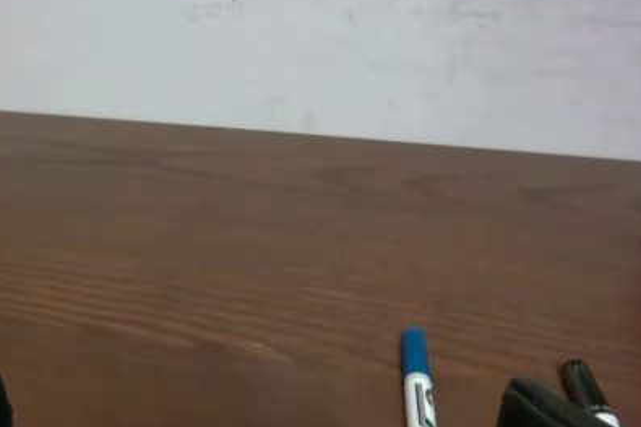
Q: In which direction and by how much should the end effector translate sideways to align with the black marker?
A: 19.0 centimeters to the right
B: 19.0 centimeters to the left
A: A
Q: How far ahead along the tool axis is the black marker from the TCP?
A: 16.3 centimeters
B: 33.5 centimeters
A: A
